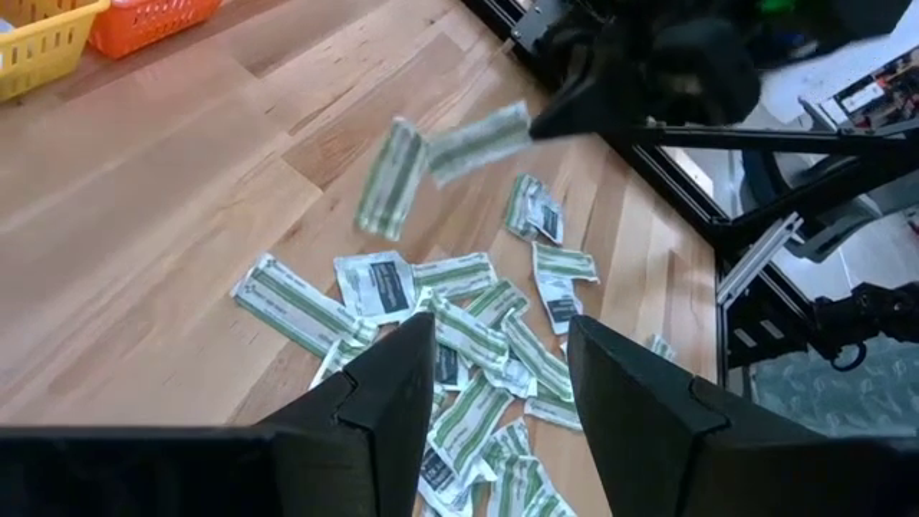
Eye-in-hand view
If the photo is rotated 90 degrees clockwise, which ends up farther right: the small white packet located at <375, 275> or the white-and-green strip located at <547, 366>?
the small white packet

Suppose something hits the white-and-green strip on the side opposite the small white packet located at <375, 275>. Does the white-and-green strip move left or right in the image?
left

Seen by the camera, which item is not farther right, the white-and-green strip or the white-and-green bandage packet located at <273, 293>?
the white-and-green bandage packet

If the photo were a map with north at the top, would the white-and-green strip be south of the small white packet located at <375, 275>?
yes

